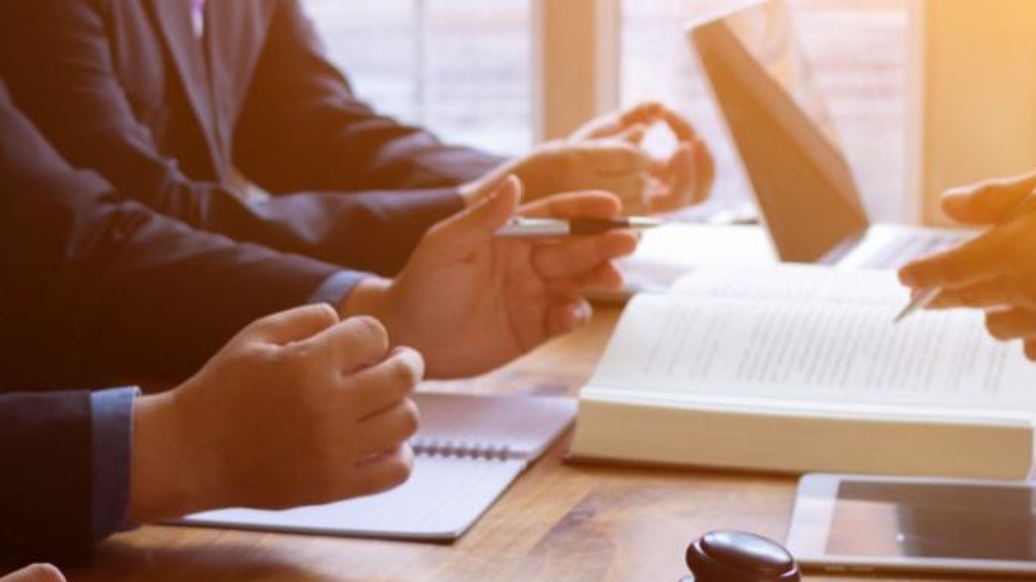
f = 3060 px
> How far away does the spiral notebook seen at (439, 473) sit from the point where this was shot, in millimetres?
1333
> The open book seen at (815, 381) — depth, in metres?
1.386
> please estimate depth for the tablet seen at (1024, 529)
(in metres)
1.234
